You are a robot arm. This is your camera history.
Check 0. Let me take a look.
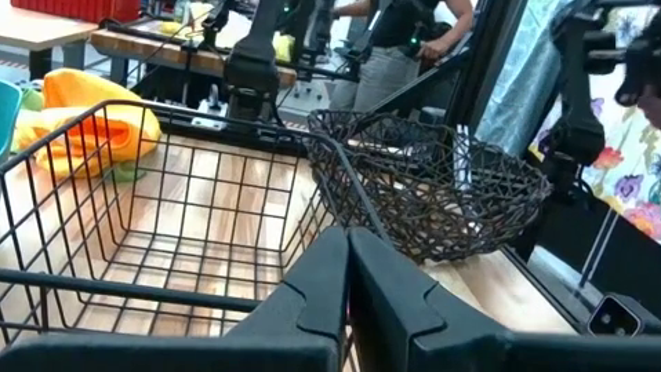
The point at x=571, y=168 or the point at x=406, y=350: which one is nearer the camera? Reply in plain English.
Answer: Pretty sure it's the point at x=406, y=350.
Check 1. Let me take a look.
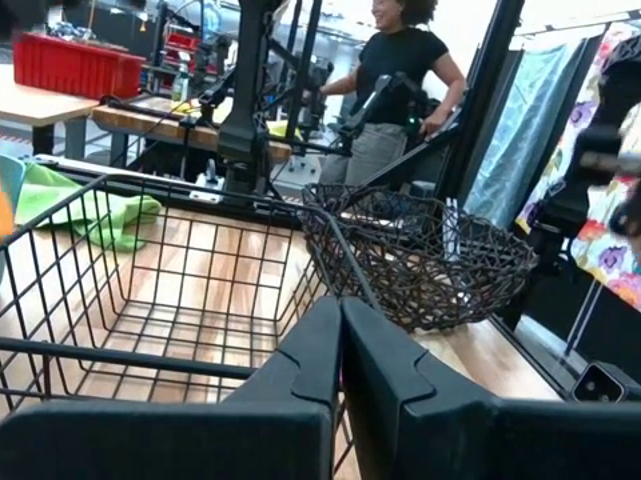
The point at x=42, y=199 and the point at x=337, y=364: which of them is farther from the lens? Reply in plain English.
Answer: The point at x=42, y=199 is the farther one.
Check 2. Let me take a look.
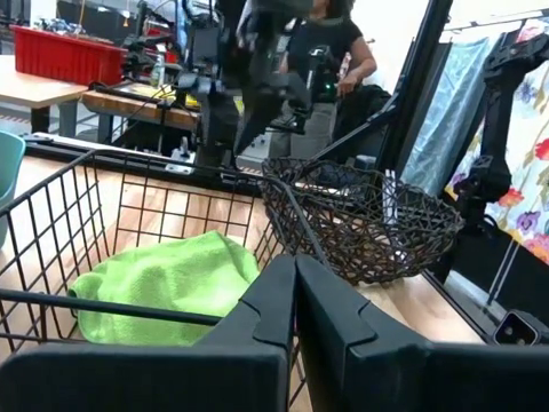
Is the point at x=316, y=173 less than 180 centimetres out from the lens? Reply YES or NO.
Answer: YES
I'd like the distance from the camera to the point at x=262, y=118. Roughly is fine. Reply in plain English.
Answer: The depth is 46 centimetres.
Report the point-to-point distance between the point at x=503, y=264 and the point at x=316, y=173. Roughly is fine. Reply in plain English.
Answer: Just about 218 centimetres.
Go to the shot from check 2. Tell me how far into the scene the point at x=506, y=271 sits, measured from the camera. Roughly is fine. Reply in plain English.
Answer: It's about 236 centimetres away.
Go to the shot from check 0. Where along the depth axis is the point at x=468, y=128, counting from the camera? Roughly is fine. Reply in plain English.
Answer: 80 centimetres.
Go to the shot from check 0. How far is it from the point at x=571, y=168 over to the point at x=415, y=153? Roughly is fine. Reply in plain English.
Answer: That's roughly 31 centimetres.
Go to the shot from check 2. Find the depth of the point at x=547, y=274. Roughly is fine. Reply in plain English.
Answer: I'd say 210 centimetres.
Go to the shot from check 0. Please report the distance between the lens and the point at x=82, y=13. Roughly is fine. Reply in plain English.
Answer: I'd say 180 centimetres.
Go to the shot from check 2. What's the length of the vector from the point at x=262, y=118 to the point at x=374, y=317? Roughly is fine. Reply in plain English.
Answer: Close to 42 centimetres.
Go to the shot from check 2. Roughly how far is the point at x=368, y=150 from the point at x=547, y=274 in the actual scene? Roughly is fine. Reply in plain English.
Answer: The distance is about 193 centimetres.
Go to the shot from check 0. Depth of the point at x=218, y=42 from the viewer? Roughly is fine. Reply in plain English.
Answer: Close to 181 centimetres.
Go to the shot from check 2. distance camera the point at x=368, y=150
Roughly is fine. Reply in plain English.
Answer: Looks like 79 centimetres.
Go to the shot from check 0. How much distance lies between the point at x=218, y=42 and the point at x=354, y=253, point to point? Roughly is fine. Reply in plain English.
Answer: Somewhere around 188 centimetres.
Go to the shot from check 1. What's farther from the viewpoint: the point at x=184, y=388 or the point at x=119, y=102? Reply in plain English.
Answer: It would be the point at x=119, y=102.
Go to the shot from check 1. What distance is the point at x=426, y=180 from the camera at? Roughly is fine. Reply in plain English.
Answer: Estimated at 80 centimetres.
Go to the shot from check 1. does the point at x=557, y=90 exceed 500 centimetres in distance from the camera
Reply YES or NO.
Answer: NO
